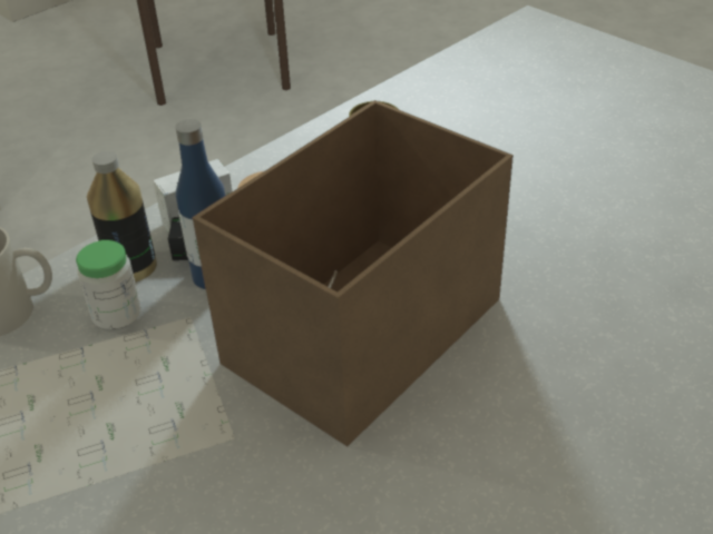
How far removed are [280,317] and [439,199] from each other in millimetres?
296

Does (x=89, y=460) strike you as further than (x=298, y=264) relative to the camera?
No

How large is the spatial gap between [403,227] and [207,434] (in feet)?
1.249

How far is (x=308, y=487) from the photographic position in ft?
3.112

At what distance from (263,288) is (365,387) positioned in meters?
0.154

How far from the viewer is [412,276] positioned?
94.4cm

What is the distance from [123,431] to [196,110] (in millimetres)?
1840

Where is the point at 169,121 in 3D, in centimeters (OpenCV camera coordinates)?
(-54.8, -42.7, 267.8)

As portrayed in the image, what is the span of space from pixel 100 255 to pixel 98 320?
8.9 cm

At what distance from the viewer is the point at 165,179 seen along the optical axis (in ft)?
4.095

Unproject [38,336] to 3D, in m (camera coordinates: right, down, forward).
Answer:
(-0.394, 0.086, 1.134)

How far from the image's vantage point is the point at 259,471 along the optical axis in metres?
0.967

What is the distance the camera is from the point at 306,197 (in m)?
1.079

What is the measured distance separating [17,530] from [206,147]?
1754 millimetres

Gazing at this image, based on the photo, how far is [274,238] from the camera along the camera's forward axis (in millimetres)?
1062

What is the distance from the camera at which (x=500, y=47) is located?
1676 millimetres

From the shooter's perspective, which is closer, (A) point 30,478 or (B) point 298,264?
(A) point 30,478

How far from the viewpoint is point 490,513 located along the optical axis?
917 mm

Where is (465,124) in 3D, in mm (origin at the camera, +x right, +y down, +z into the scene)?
(177, -233, 1478)

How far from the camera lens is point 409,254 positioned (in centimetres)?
91.8
